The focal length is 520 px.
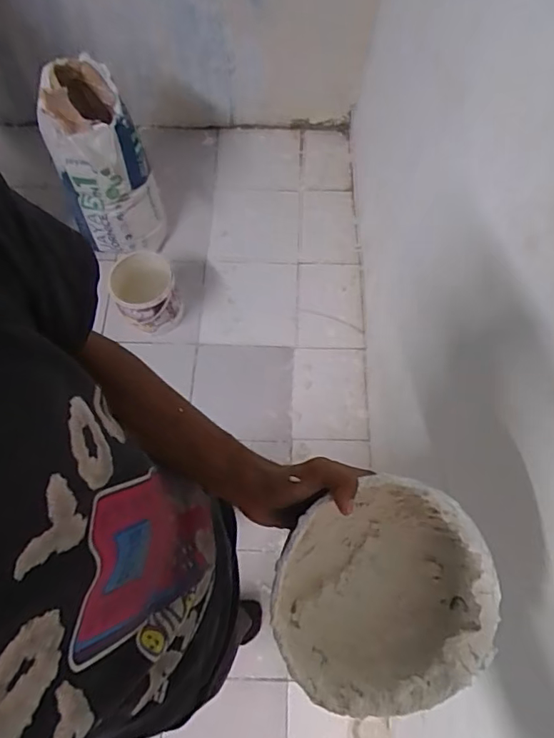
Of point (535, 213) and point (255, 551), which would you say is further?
point (255, 551)

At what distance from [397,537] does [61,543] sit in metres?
0.332

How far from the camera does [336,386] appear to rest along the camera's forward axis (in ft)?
4.690

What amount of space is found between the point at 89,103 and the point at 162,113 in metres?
0.500

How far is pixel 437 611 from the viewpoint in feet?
1.593

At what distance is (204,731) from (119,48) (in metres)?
1.801

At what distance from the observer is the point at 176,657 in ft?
1.391

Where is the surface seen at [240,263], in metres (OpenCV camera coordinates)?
(-0.106, -0.312, 1.525)

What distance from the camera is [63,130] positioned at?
1166 millimetres

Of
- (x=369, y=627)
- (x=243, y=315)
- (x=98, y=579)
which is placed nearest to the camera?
(x=98, y=579)

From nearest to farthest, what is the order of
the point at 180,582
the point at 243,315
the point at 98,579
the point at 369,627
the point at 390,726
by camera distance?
1. the point at 98,579
2. the point at 180,582
3. the point at 369,627
4. the point at 390,726
5. the point at 243,315

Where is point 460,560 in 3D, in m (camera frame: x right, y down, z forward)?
(0.172, 0.180, 0.486)

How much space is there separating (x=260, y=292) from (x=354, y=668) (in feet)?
3.793

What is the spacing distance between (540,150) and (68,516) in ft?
1.866

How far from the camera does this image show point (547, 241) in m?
0.540

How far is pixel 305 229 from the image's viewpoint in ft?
5.107

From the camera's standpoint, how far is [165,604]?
1.261ft

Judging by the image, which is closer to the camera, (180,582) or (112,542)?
(112,542)

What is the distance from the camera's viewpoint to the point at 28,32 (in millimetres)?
1238

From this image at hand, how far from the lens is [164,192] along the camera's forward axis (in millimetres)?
1526

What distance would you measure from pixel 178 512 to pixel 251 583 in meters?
0.919

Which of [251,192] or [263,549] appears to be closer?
[263,549]

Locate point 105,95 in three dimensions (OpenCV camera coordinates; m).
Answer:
(-0.406, -0.646, 1.225)
